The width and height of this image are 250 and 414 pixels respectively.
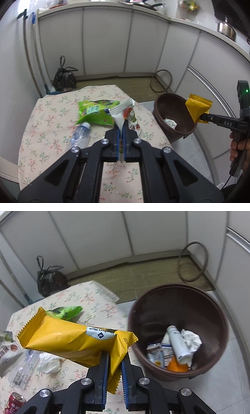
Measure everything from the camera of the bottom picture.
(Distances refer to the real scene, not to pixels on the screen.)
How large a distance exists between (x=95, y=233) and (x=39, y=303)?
540 millimetres

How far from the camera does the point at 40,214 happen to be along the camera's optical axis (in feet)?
1.771

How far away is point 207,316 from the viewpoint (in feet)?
1.165

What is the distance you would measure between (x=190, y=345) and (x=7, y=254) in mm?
1175

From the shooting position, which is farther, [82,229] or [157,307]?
[82,229]

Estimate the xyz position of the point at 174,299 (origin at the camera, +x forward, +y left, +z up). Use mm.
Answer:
(408, -156, 42)

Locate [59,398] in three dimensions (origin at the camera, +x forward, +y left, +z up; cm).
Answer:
(5.8, 3.6, -4.8)

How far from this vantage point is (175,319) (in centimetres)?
48.2

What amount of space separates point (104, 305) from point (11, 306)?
2.310 feet

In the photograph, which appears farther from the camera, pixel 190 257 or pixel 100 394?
pixel 190 257

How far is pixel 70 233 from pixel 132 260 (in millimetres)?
468

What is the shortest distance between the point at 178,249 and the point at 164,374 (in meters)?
0.899

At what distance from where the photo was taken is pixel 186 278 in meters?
0.780

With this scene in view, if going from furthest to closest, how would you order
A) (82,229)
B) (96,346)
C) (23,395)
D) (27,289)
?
(27,289) → (82,229) → (23,395) → (96,346)

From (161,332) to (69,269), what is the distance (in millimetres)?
788

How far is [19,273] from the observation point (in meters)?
0.742

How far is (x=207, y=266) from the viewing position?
0.646 m

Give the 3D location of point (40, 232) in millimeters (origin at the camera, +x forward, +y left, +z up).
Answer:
(635, 528, 527)

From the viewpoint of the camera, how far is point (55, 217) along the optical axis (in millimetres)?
586

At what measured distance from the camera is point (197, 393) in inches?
16.02

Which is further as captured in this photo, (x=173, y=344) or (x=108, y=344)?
(x=173, y=344)

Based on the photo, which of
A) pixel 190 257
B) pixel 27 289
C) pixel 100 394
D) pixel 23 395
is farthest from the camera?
pixel 190 257

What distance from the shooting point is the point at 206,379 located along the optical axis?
0.431 metres
